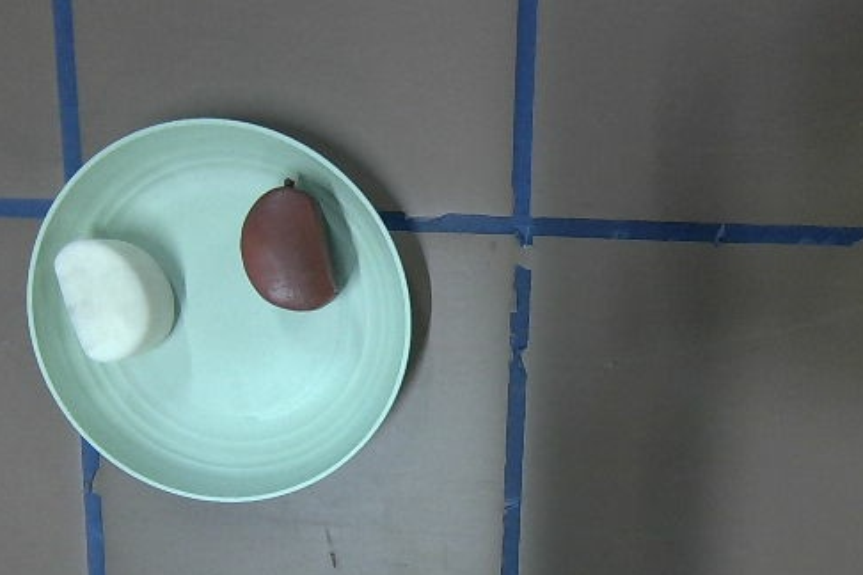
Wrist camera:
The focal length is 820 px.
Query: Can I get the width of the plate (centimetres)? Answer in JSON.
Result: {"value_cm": 19.8}
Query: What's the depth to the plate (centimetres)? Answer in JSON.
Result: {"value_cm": 45.8}
